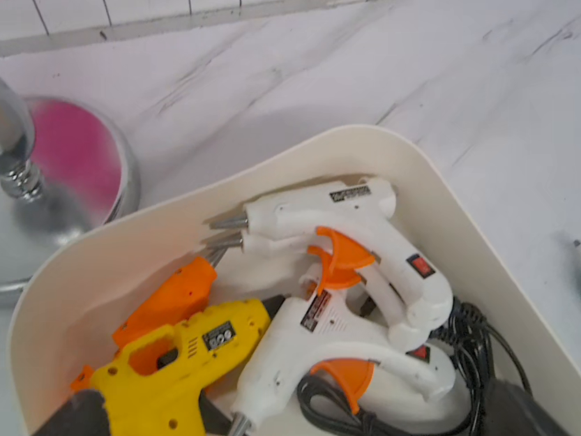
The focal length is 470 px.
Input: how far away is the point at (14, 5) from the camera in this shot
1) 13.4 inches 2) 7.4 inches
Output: 1
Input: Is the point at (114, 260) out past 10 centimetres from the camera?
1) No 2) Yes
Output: 2
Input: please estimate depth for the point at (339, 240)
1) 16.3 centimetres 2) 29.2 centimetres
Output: 2
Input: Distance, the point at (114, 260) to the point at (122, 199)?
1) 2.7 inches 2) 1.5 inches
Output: 1
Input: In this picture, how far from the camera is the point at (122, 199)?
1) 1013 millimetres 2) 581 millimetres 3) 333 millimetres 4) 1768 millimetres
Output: 3
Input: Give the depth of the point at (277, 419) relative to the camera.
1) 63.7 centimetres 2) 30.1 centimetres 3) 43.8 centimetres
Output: 2
